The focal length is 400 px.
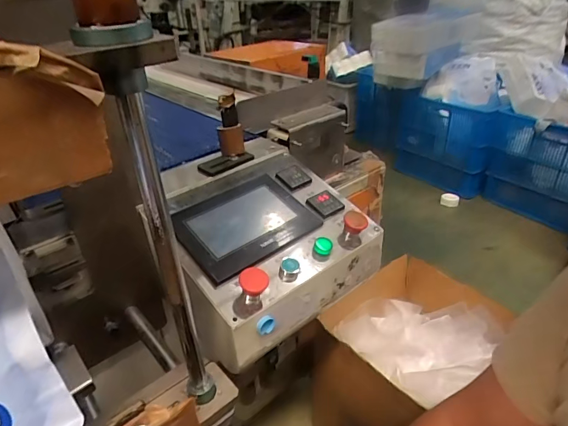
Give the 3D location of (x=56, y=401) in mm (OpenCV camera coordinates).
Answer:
(-172, 142, 300)

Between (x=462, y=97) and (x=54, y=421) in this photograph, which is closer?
(x=54, y=421)

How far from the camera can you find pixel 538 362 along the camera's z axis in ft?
0.962

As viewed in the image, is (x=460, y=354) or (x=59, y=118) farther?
(x=460, y=354)

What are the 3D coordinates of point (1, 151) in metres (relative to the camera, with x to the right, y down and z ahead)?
(-0.163, -0.036, 0.229)

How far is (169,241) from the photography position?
0.359 m

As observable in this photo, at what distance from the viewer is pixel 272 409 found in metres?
1.189

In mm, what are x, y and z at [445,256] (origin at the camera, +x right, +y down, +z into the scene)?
(812, 216, 1996)

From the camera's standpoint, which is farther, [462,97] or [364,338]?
[462,97]

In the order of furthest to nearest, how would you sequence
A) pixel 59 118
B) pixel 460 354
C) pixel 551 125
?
pixel 551 125 > pixel 460 354 > pixel 59 118

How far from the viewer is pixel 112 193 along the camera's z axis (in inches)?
22.17

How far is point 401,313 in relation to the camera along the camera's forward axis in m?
1.047

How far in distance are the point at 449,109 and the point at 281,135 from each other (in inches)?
62.59

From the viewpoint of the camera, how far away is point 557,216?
1900mm

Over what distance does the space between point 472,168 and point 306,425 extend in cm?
161.4

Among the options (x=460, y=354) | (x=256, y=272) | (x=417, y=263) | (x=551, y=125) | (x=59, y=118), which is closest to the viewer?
(x=59, y=118)

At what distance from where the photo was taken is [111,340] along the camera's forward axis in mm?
684

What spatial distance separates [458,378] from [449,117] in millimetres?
1637

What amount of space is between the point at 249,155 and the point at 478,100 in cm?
179.2

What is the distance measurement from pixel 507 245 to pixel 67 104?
6.883 ft

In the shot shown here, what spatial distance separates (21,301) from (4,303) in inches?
0.44

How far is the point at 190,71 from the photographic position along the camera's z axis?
1317 mm

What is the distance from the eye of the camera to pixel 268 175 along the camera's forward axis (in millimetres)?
716
